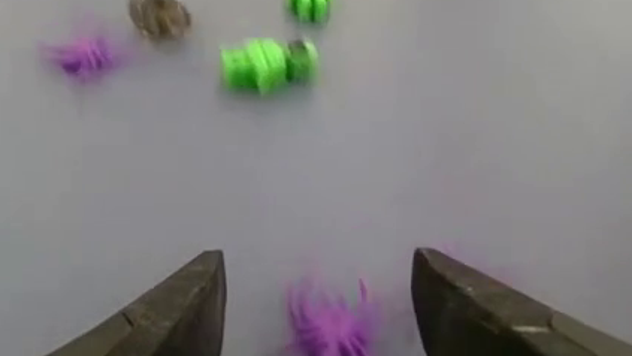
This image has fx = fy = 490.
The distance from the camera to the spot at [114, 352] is 0.060 m.
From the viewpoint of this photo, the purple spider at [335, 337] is 0.119 m away.
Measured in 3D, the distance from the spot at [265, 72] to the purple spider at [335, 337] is 0.095 m.
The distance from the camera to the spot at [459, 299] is 0.085 m.
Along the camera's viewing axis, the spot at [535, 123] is 0.181 m out.
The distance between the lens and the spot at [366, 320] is 0.123 m.
